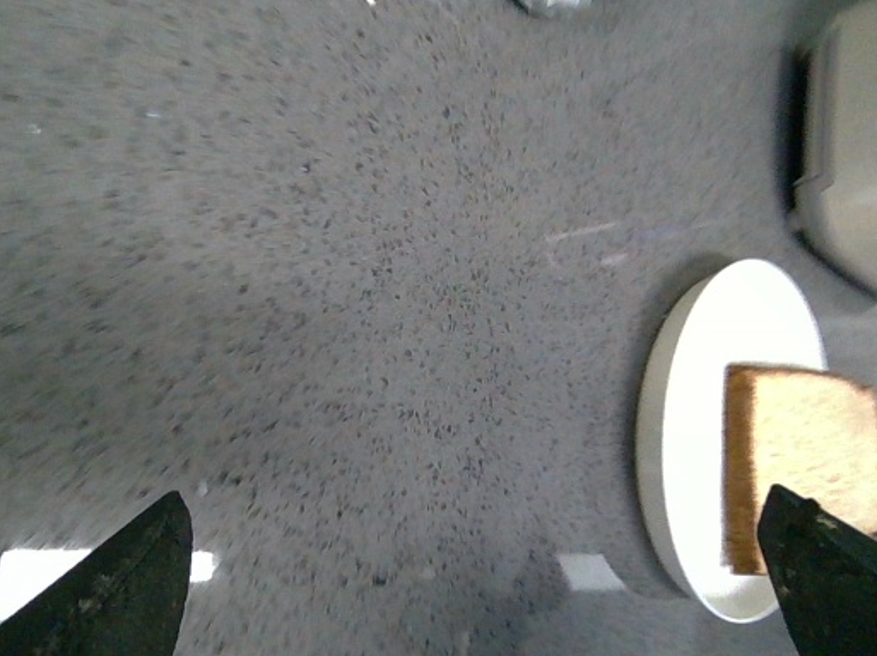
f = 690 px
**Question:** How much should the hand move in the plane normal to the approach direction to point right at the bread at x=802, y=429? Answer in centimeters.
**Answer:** right: 19.7, down: 12.8

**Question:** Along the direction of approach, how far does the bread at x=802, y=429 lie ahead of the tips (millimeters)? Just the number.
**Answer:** 215

